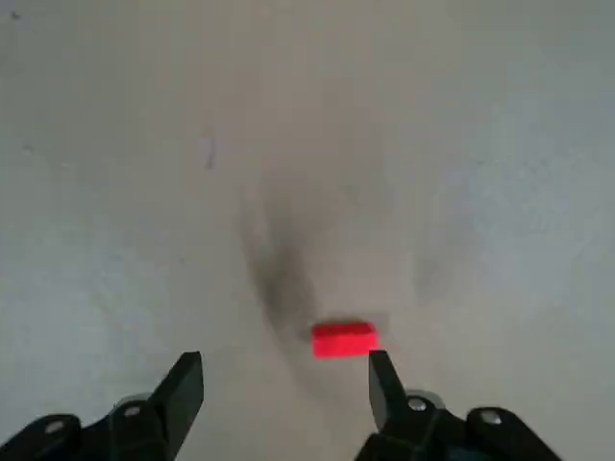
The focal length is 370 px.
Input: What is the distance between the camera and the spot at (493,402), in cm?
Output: 20.0 centimetres.
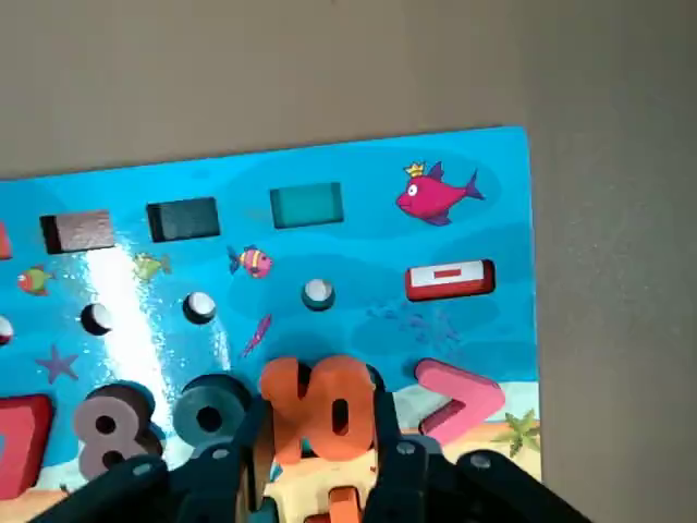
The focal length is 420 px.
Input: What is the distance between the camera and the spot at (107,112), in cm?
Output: 15.2 centimetres.
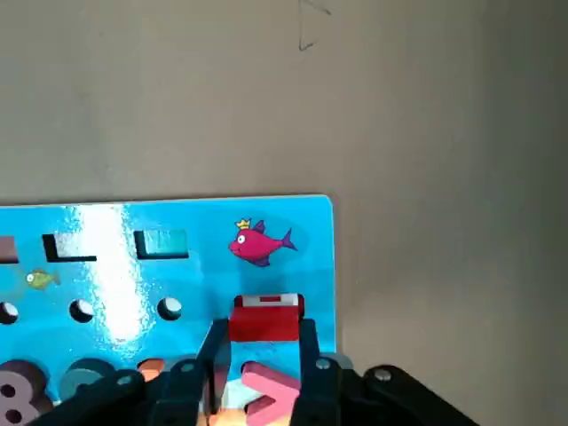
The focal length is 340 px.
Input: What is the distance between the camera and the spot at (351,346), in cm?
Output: 17.7 centimetres.
